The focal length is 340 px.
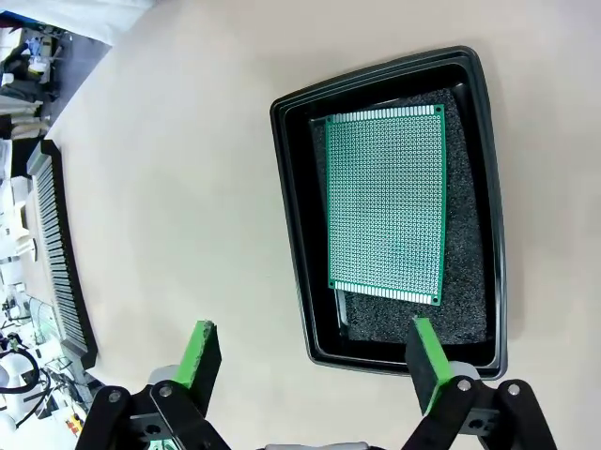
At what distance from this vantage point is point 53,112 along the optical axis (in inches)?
113.27

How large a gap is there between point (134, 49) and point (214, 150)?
0.222 m

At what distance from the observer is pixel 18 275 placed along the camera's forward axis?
190.6 centimetres

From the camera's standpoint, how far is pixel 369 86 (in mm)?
188

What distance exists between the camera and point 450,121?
17.6 centimetres

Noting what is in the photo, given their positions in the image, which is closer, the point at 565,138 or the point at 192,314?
the point at 565,138

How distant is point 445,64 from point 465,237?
0.328 feet

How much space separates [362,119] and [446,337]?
150 mm

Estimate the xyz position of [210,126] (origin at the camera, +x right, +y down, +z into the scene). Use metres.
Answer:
(-0.085, -0.098, 0.296)

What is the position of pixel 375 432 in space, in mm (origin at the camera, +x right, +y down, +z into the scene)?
(61, 170, 247)

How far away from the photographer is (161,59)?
1.078 feet

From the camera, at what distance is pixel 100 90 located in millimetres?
425

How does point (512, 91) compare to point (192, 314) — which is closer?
point (512, 91)

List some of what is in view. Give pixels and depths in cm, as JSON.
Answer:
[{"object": "PCB", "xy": [387, 205], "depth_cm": 20.7}, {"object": "shallow black tray", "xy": [291, 215], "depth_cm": 22.6}]

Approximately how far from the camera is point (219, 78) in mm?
282

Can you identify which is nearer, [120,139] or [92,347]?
[120,139]

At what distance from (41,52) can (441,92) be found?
4.129 m

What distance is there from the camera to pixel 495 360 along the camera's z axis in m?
0.165
